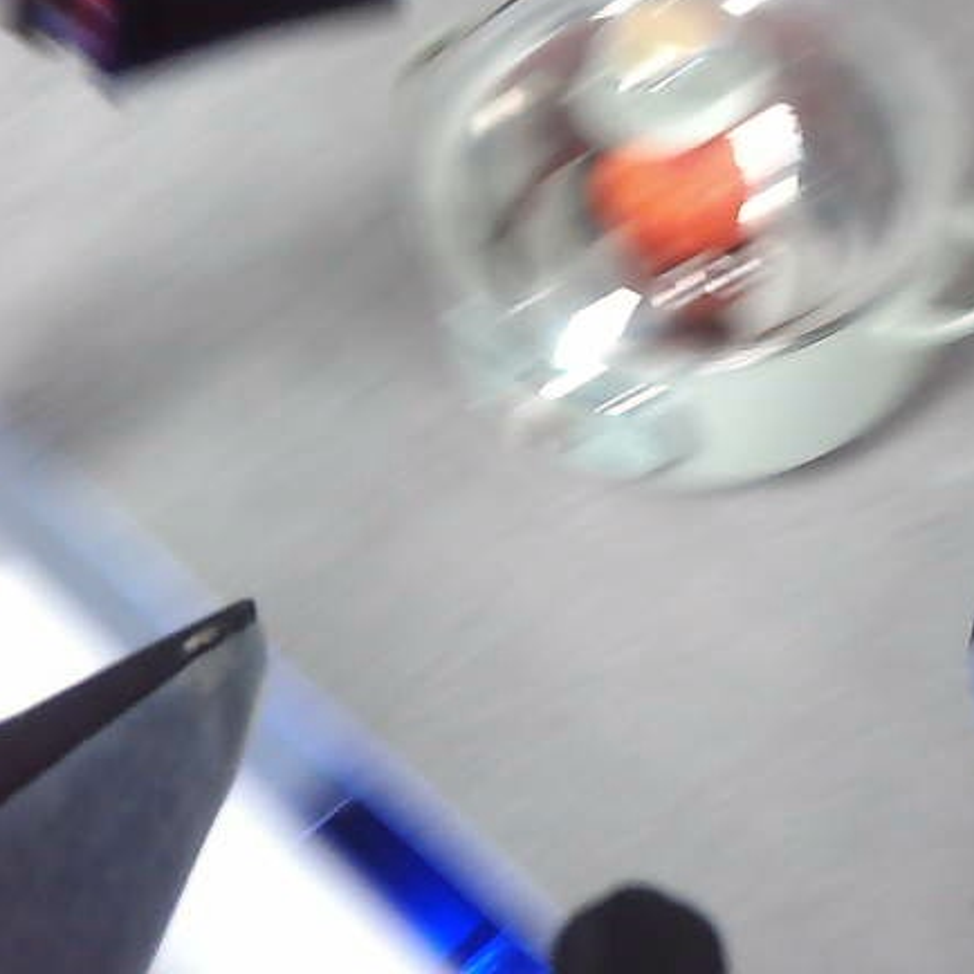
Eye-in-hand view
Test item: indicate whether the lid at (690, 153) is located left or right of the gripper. Right.
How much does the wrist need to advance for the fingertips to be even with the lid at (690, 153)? 13.3 in.
